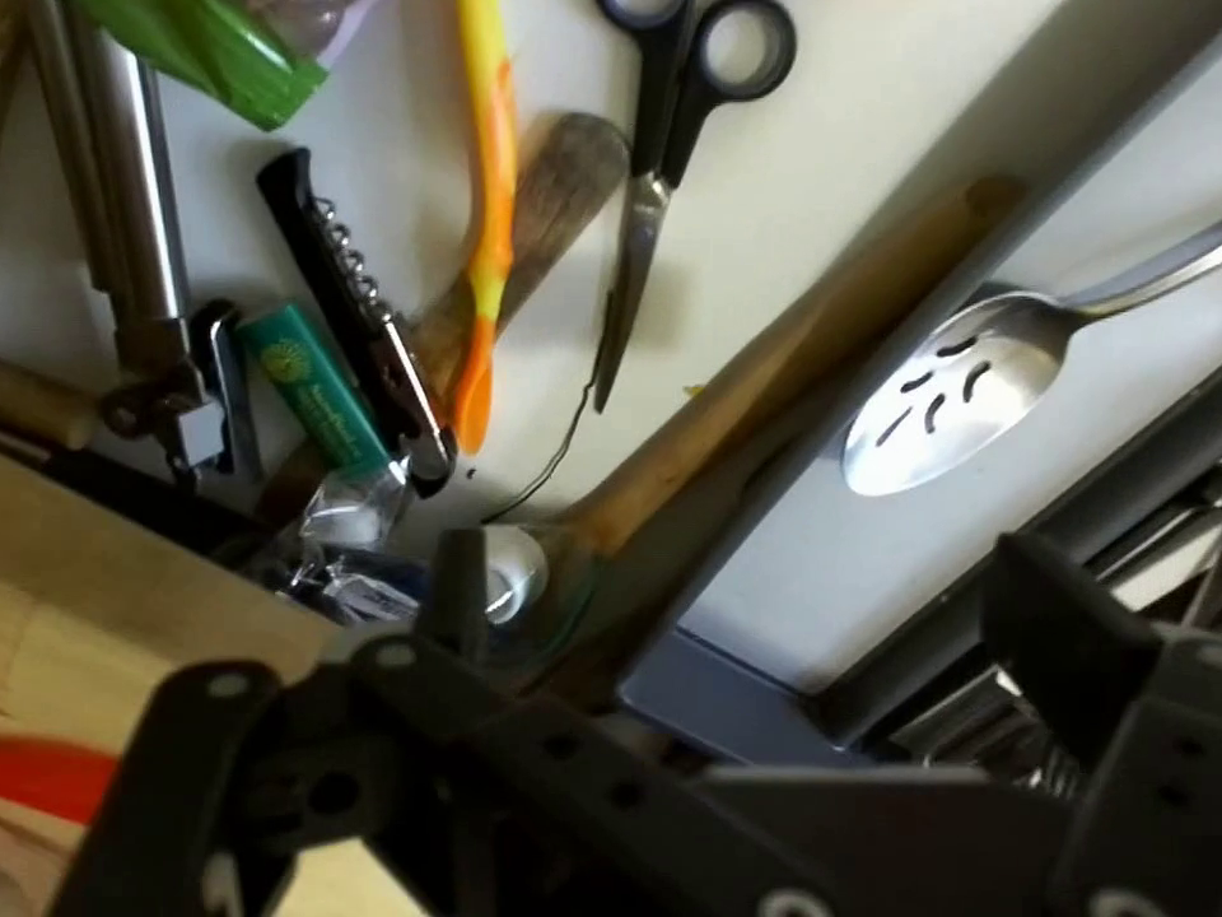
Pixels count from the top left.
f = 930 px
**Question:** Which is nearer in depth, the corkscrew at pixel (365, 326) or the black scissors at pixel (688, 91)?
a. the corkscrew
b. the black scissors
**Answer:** b.

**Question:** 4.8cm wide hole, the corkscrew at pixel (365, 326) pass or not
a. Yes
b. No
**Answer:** a.

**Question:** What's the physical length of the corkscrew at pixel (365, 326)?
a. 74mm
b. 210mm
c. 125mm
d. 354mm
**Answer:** c.

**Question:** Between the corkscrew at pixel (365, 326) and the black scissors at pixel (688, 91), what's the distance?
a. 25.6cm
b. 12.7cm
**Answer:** b.

